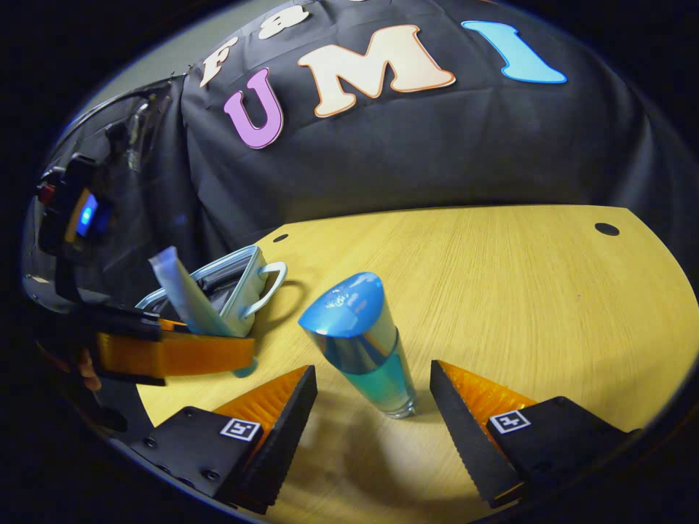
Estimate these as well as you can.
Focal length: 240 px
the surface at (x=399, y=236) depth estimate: 19 in
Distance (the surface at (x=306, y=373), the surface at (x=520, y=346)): 8 in
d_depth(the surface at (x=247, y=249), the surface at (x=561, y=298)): 12 in
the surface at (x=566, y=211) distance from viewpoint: 13 in
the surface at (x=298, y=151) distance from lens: 26 in
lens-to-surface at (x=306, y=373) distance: 5 in
